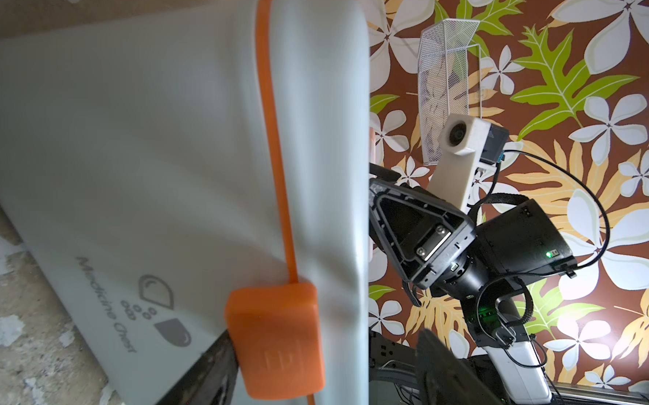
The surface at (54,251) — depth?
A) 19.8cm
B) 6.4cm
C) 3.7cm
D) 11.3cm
D
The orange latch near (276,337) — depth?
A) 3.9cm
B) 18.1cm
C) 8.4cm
C
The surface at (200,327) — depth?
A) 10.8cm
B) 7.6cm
A
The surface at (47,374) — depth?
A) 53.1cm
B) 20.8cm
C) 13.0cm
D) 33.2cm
C
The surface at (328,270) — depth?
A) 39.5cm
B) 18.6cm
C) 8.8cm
C
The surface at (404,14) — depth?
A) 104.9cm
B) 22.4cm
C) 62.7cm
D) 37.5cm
C
